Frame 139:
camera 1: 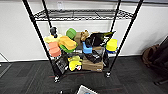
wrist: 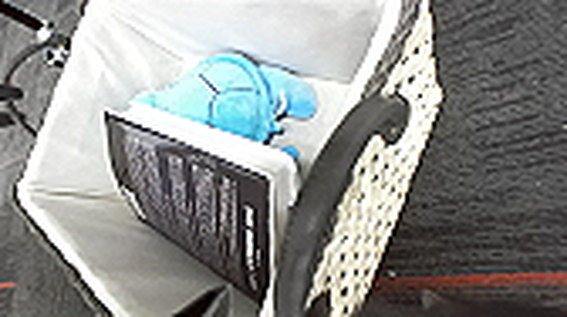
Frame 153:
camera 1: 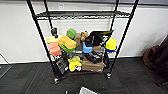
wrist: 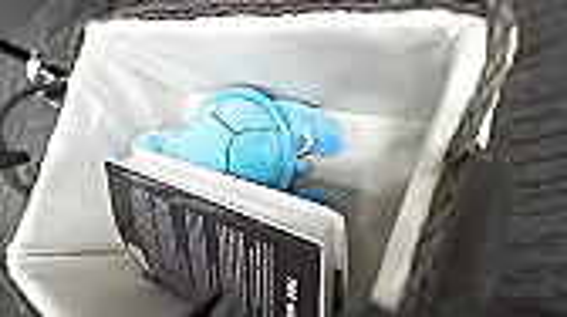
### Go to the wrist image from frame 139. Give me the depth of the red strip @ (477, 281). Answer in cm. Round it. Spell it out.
Twenty-four centimetres

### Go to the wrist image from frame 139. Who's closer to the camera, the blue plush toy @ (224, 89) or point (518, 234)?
Point (518, 234)

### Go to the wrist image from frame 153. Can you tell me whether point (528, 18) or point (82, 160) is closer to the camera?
Point (528, 18)

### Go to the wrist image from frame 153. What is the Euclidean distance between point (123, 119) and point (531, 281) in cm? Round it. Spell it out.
Forty-three centimetres

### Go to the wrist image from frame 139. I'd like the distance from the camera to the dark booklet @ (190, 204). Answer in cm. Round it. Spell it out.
Twenty-eight centimetres

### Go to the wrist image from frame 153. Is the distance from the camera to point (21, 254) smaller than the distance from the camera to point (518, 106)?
No

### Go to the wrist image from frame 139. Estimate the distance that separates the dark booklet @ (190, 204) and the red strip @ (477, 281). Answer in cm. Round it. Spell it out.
Twenty-six centimetres

